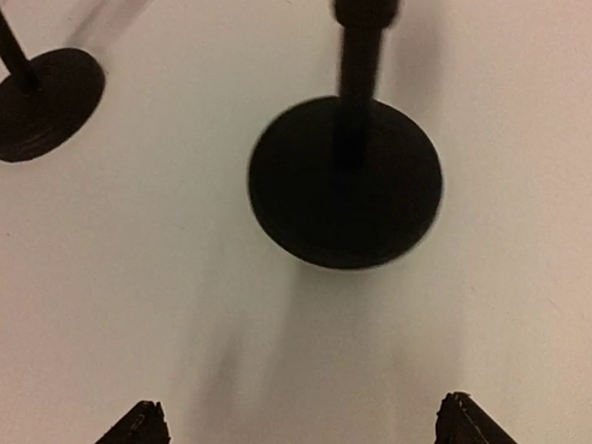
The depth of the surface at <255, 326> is 19.7 centimeters.
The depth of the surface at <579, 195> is 22.7 centimeters.
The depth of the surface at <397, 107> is 26.0 centimeters.
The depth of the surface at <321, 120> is 23.8 centimeters.
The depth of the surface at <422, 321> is 19.5 centimeters.
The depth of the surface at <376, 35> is 14.9 centimeters.
